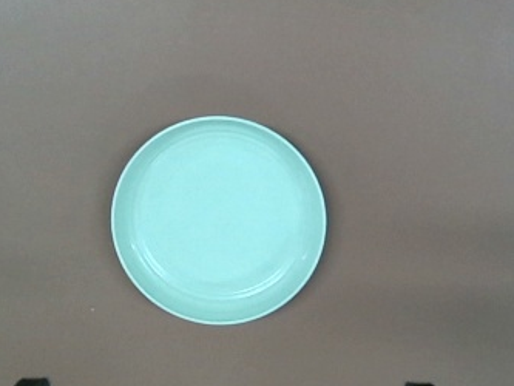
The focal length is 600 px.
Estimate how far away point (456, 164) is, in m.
0.566
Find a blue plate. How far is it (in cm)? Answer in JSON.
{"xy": [218, 213], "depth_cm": 57.2}
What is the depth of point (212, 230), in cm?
57.5
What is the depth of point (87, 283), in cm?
59.1
